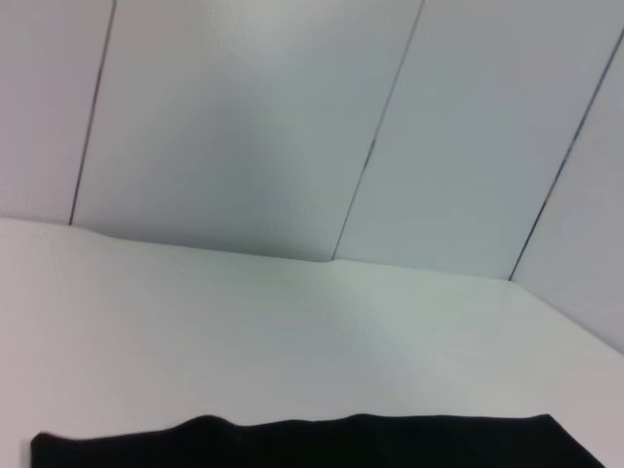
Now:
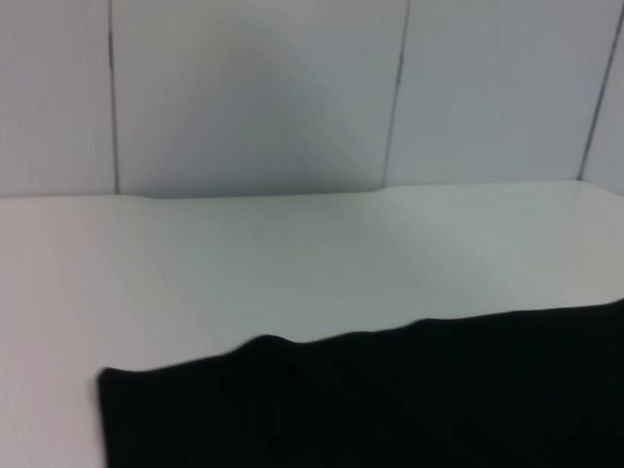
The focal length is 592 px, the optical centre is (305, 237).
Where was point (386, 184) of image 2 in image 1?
[337, 257]
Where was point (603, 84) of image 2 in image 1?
[546, 198]
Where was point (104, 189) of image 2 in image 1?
[58, 218]
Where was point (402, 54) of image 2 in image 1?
[373, 139]
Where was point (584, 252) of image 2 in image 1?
[511, 359]
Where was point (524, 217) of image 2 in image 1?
[460, 314]
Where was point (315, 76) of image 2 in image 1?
[289, 145]
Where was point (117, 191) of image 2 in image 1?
[70, 222]
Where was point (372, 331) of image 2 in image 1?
[311, 422]
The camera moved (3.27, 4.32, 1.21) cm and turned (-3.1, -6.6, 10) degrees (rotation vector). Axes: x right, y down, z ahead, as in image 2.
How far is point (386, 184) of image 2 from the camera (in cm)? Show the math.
In image 1: (337, 257)
Lens distortion: small
Corrected for the turn = (337, 257) rotated by (3.1, 6.6, -10) degrees = (406, 213)
Disparity in y = 213 - 184 = 29 px
Pixels from centre = 213 - 237 = -24 px
Depth = (focal length * move down - pixels from centre * move ahead) / disparity = (592 * 4.32 - (-24) * 1.21) / 29 = (2557.44 - (-29.04)) / 29 = 2586.48 / 29 = 89.2 cm
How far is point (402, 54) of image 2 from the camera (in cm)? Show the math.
In image 1: (373, 139)
Lens distortion: small
Corrected for the turn = (373, 139) rotated by (3.1, 6.6, -10) degrees = (423, 87)
Disparity in y = 87 - 54 = 33 px
Pixels from centre = 87 - 237 = -150 px
Depth = (focal length * move down - pixels from centre * move ahead) / disparity = (592 * 4.32 - (-150) * 1.21) / 33 = (2557.44 - (-181.5)) / 33 = 2738.94 / 33 = 83.0 cm
